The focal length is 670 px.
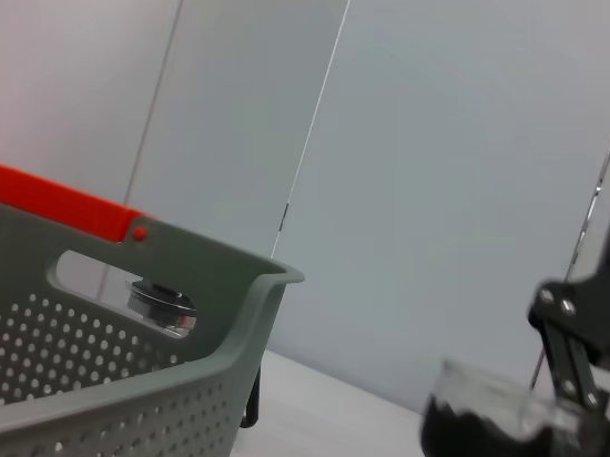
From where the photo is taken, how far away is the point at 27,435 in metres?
0.188

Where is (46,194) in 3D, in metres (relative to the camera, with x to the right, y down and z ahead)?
(-0.166, -0.022, 0.435)

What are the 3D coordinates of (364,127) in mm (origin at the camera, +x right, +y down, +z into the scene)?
(81, -138, 918)

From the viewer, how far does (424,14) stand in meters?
0.891

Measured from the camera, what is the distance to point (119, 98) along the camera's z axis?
1.892 feet

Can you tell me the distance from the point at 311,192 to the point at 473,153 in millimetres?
225

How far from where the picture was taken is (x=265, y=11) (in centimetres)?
75.0

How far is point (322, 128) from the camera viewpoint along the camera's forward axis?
0.941 meters

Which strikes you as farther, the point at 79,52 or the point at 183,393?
the point at 79,52

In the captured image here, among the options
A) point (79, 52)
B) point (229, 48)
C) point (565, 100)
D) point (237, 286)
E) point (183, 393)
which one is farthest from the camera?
point (565, 100)

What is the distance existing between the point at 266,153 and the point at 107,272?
298mm

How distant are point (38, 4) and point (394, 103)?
525 millimetres

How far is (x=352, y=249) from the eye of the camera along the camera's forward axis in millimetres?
919

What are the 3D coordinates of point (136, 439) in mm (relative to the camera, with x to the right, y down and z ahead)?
(-61, 77, 246)

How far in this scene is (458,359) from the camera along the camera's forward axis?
0.860 m

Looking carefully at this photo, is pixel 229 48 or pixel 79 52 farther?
pixel 229 48

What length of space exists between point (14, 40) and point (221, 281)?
9.35 inches

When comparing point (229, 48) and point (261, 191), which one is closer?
point (229, 48)

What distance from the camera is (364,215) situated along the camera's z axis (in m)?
0.914

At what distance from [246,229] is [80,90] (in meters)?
0.360

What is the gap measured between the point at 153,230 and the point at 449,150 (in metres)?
0.551

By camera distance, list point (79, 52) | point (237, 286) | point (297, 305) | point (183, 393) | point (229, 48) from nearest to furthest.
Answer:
point (183, 393) → point (237, 286) → point (79, 52) → point (229, 48) → point (297, 305)

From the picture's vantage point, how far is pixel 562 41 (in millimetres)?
827
